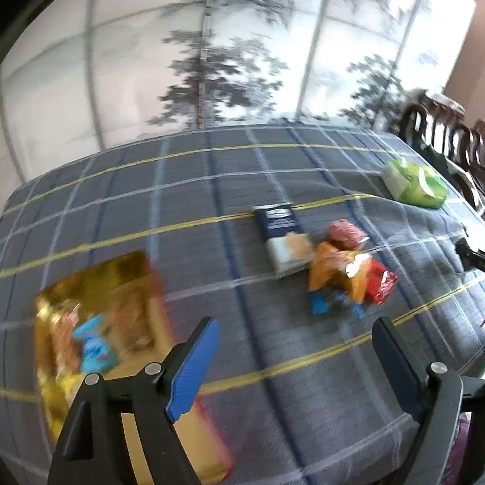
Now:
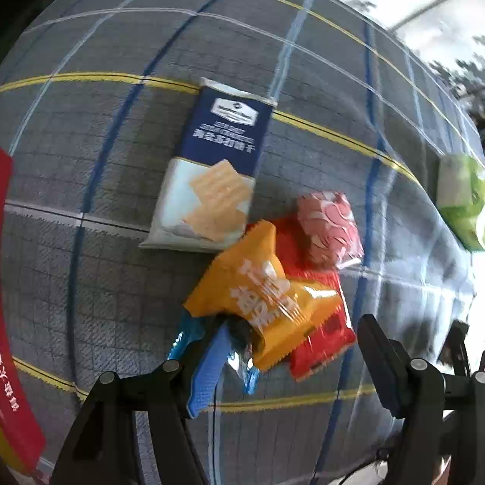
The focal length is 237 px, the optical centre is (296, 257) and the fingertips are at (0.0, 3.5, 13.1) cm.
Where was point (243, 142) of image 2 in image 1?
[289, 223]
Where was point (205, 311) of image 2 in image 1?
[320, 283]
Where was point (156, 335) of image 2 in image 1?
[301, 316]
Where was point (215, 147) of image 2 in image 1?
[281, 229]
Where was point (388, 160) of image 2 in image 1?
[352, 196]
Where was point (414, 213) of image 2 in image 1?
[383, 211]
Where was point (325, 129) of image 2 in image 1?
[316, 202]
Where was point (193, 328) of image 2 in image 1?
[318, 297]
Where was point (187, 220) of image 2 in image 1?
[291, 257]
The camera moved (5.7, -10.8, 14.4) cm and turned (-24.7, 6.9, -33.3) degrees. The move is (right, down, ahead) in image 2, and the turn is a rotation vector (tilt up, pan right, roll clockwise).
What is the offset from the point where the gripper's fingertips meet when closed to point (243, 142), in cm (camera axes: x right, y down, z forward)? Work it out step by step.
Same point in image 1: (289, 223)
Lens distortion: too large to triangulate
Depth ≈ 13.4 cm
Right of the camera ≈ -3.3 cm
Down from the camera ≈ -7.2 cm
From the fingertips = (right, down, depth) - fingertips = (-3.3, -7.2, 13.4) - (0.0, 3.5, 13.1) = (-3.3, -10.7, 0.3) cm
Between the fingers? no
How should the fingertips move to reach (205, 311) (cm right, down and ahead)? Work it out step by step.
Same point in image 1: (320, 283)
Lens distortion: small
Without the rotation = (320, 283) rotated by (24.7, -6.9, 33.3) degrees = (304, 185)
Shift in y = 185 - 311 = -126 px
Pixels from centre = 185 - 257 = -72 px
Depth = (focal length × move down - pixels from centre × move ahead) / shift = (237 × (-10.8) - (-72) × 14.4) / (-126) = (-2559.6 - (-1036.8)) / (-126) = -1522.8 / (-126) = 12.1 cm
Right of the camera ≈ -5.0 cm
Down from the camera ≈ 3.0 cm
From the fingertips = (right, down, depth) - fingertips = (-5.0, 3.0, 12.1) - (0.0, 3.5, 13.1) = (-5.0, -0.5, -1.0) cm
Between the fingers? maybe
